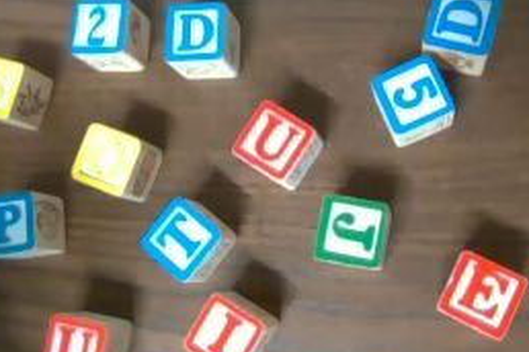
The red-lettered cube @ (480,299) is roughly 3.0 centimetres across.
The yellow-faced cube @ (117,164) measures 3.8 centimetres across.
